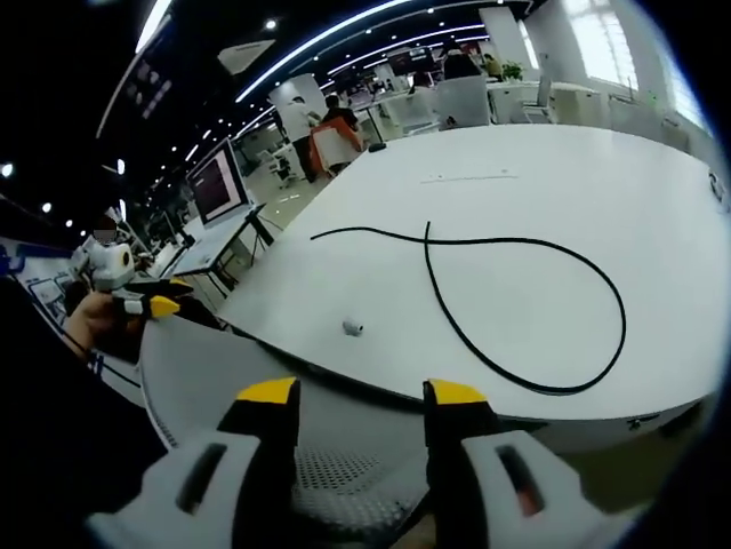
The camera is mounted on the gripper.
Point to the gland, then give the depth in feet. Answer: [352, 329], 1.3 feet
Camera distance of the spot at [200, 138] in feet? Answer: 13.3
